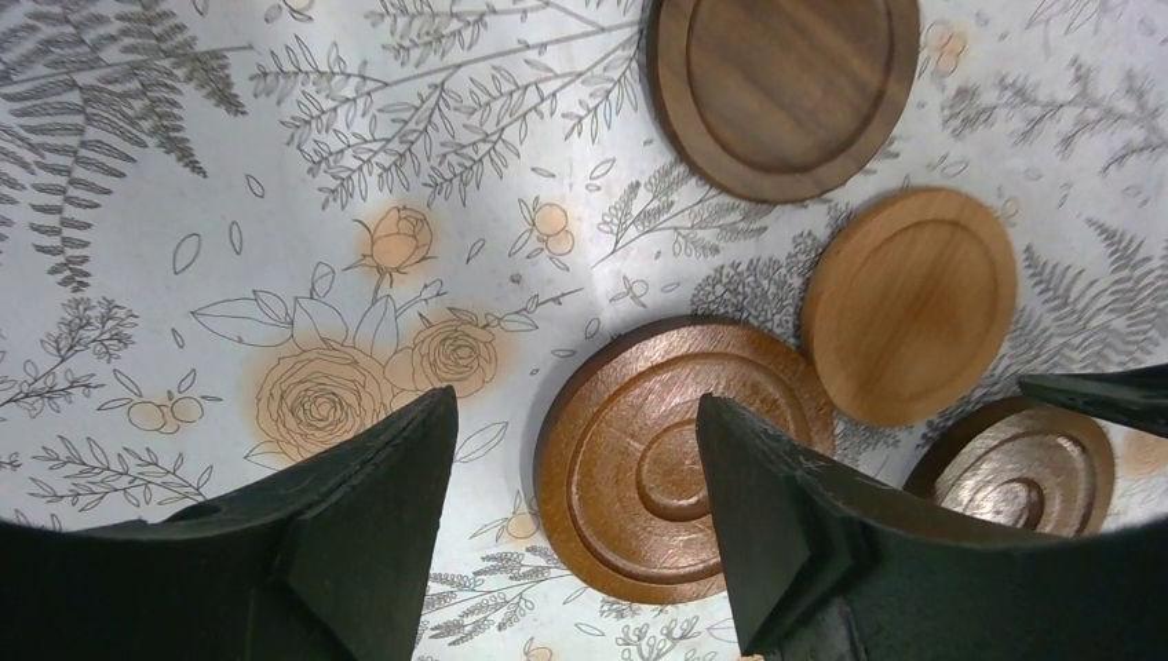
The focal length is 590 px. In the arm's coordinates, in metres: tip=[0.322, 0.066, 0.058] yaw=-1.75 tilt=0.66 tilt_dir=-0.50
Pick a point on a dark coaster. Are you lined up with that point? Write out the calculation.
Dark coaster: pixel (783, 83)
Where the gripper would land if lowered straight down: (546, 359)
Gap right in the picture ≈ 0.073 m
Gap up in the picture ≈ 0.086 m
Picture right, in the arm's axes = (cos(yaw), sin(yaw)) = (cos(-1.75), sin(-1.75)) = (-0.178, -0.984)
Picture up, in the arm's axes = (-sin(yaw), cos(yaw)) = (0.984, -0.178)
Move = gap right × picture right + gap up × picture up = 0.073 × (-0.178, -0.984) + 0.086 × (0.984, -0.178) = (0.072, -0.087) m
Target = tip + move = (0.322, 0.066) + (0.072, -0.087) = (0.394, -0.021) m
Distance to move = √(0.072² + (-0.087)²) = 0.113 m
Lined up (within 0.02 m)? 0.113 ≥ 0.02, so no
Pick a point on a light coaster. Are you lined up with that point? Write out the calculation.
Light coaster: pixel (909, 303)
Where the gripper would land if lowered straight down: (546, 359)
Gap right in the picture ≈ 0.132 m
Gap up in the picture ≈ 0.015 m
Picture right, in the arm's axes = (cos(yaw), sin(yaw)) = (cos(-1.75), sin(-1.75)) = (-0.178, -0.984)
Picture up, in the arm's axes = (-sin(yaw), cos(yaw)) = (0.984, -0.178)
Move = gap right × picture right + gap up × picture up = 0.132 × (-0.178, -0.984) + 0.015 × (0.984, -0.178) = (-0.009, -0.133) m
Target = tip + move = (0.322, 0.066) + (-0.009, -0.133) = (0.313, -0.067) m
Distance to move = √((-0.009)² + (-0.133)²) = 0.133 m
Lined up (within 0.02 m)? 0.133 ≥ 0.02, so no
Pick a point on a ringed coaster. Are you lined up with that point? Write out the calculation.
Ringed coaster: pixel (682, 455)
Where the gripper would land if lowered straight down: (546, 359)
Gap right in the picture ≈ 0.048 m
Gap up in the picture ≈ -0.037 m
Picture right, in the arm's axes = (cos(yaw), sin(yaw)) = (cos(-1.75), sin(-1.75)) = (-0.178, -0.984)
Picture up, in the arm's axes = (-sin(yaw), cos(yaw)) = (0.984, -0.178)
Move = gap right × picture right + gap up × picture up = 0.048 × (-0.178, -0.984) + (-0.037) × (0.984, -0.178) = (-0.045, -0.041) m
Target = tip + move = (0.322, 0.066) + (-0.045, -0.041) = (0.277, 0.025) m
Distance to move = √((-0.045)² + (-0.041)²) = 0.061 m
Lined up (within 0.02 m)? 0.061 ≥ 0.02, so no
